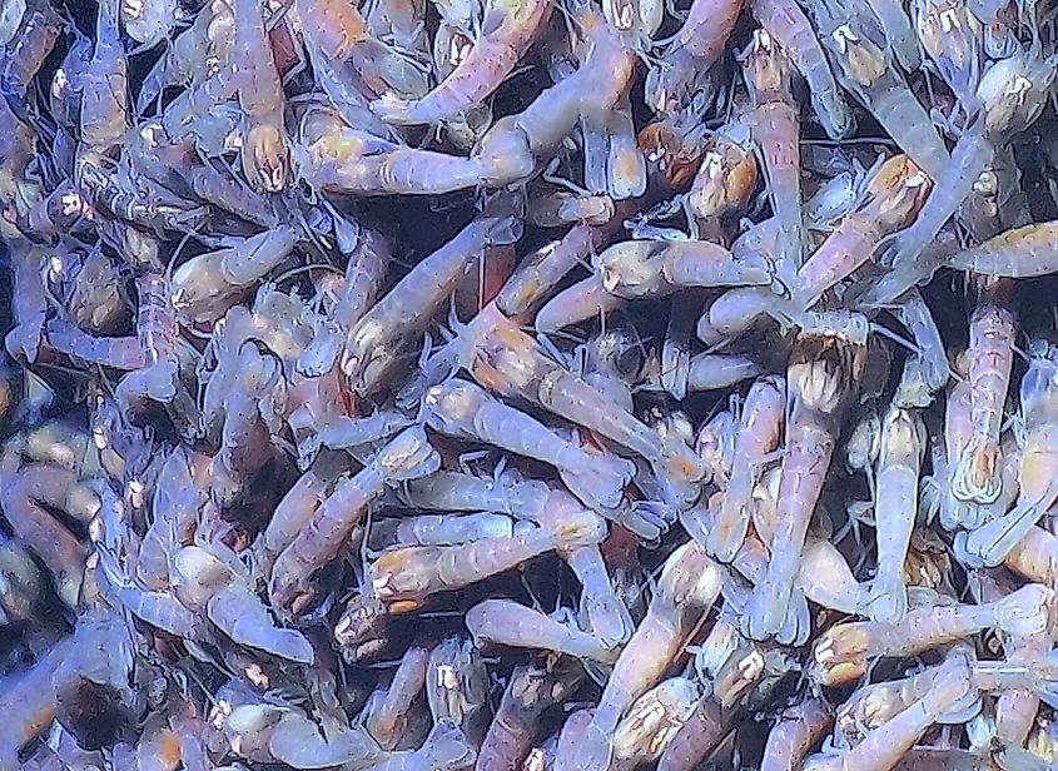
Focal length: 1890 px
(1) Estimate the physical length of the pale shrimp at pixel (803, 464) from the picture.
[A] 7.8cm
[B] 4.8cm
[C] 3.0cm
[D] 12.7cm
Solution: B
